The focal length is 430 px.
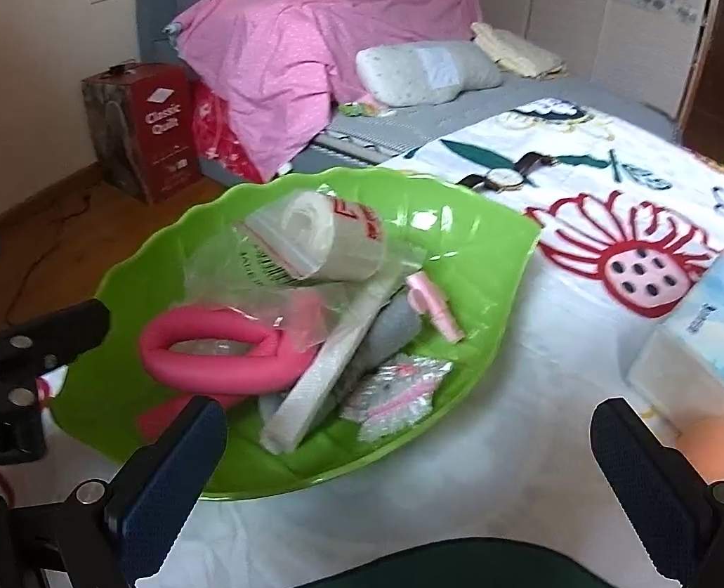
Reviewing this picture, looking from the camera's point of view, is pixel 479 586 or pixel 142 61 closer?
pixel 479 586

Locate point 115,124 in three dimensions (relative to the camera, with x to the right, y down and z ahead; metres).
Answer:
(-1.031, -0.669, 1.470)

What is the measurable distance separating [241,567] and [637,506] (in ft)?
0.462

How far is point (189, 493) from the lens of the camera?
3.46 inches

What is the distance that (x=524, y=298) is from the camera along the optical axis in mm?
244

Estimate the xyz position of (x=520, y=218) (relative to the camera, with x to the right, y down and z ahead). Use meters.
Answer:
(0.086, -0.041, 0.224)

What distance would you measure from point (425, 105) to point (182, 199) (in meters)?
1.039

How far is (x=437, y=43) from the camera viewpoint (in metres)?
1.480

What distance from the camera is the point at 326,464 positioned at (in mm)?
161

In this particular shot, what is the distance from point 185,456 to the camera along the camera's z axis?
8.8 centimetres

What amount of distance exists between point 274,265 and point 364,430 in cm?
7.4

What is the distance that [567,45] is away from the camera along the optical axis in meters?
2.853

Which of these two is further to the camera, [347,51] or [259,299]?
[347,51]

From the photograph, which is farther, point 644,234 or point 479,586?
point 644,234

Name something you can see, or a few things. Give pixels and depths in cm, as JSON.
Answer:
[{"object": "bowl", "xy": [475, 233], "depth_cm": 23.8}]

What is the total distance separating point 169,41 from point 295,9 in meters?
0.769

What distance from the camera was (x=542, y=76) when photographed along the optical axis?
6.346 ft

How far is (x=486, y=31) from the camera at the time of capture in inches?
76.93
